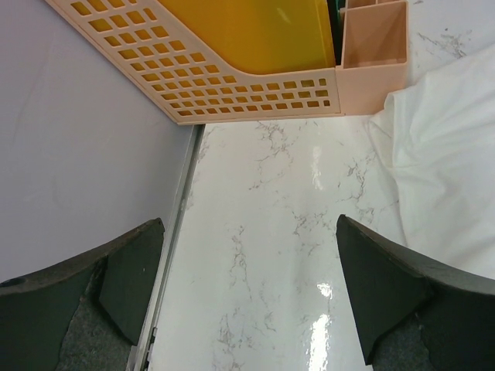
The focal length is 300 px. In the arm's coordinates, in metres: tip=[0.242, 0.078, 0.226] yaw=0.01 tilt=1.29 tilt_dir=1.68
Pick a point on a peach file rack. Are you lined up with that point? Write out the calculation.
Peach file rack: at (153, 49)
Where the gripper would land if lowered straight down: (317, 273)
Offset right in the picture: about -0.132 m
Offset up in the picture: about 0.223 m
Picture right, in the arm's axes = (cos(yaw), sin(yaw)) = (cos(0.01), sin(0.01)) = (1.000, 0.010)
Picture up, in the arm's axes = (-sin(yaw), cos(yaw)) = (-0.010, 1.000)
Move = offset right * picture right + offset up * picture up = -0.132 * (1.000, 0.010) + 0.223 * (-0.010, 1.000) = (-0.134, 0.222) m
Target = tip + move = (0.242, 0.078) + (-0.134, 0.222) = (0.108, 0.300) m
Length of the move = sqrt((-0.134)^2 + 0.222^2) = 0.259 m
Lined up (within 0.02 m)? 0.259 >= 0.02, so no
